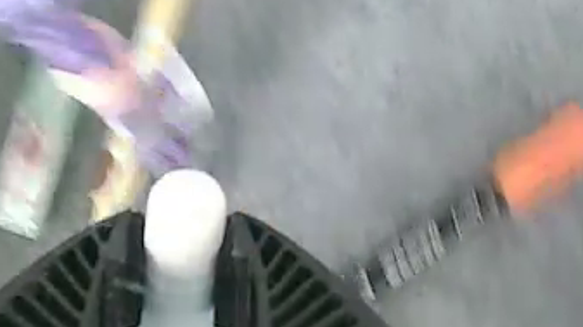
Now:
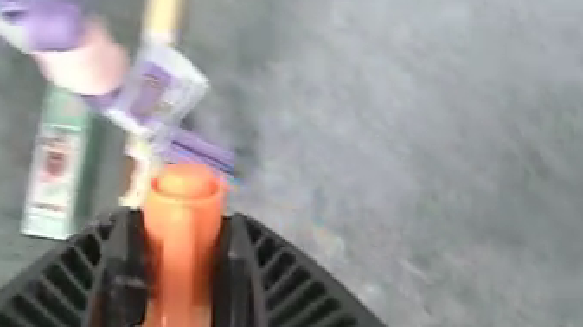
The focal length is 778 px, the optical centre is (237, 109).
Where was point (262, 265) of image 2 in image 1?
on the gripper
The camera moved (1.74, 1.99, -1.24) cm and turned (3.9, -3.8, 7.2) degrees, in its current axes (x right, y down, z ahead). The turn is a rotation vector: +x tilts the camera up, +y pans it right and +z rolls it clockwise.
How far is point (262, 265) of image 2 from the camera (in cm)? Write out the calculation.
Same point in image 1: it moves with the camera, so can't triangulate
Depth ≈ 12.1 cm
